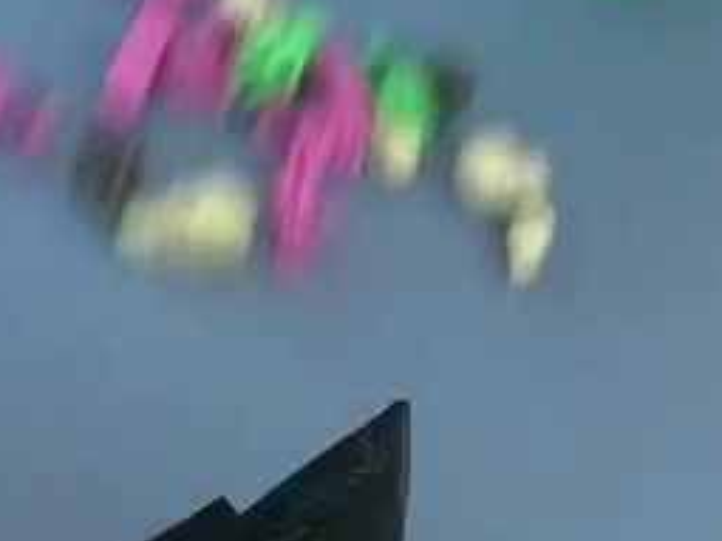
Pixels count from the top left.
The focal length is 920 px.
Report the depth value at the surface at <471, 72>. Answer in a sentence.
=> Relative to the camera, the surface at <471, 72> sits at a depth of 0.334 m.
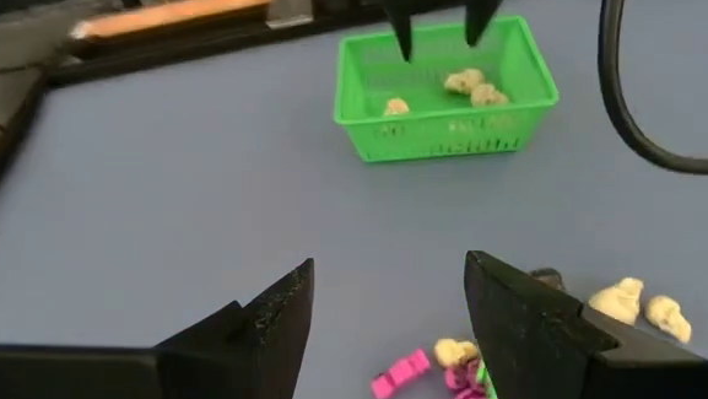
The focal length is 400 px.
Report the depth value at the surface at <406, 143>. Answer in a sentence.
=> Relative to the camera, the surface at <406, 143> sits at a depth of 0.301 m.
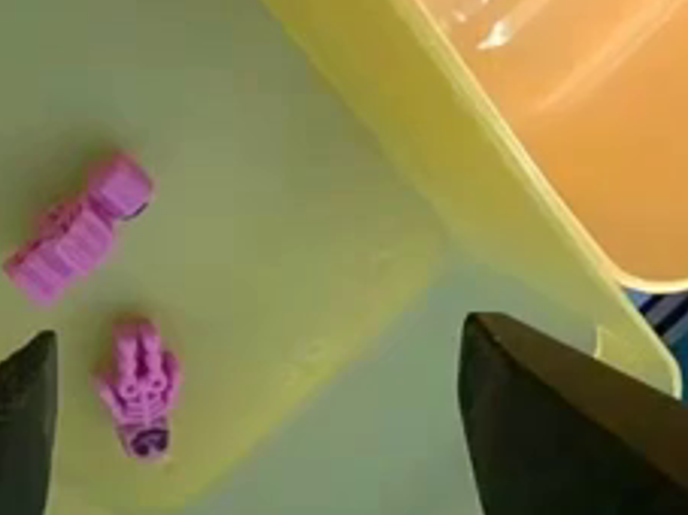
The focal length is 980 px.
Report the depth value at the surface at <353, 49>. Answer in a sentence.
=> Relative to the camera, the surface at <353, 49> sits at a depth of 0.182 m.
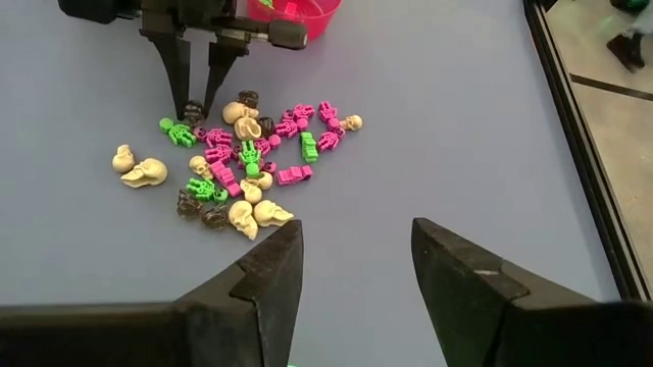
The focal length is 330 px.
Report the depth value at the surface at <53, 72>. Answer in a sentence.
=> Relative to the camera, the surface at <53, 72> sits at a depth of 0.305 m.
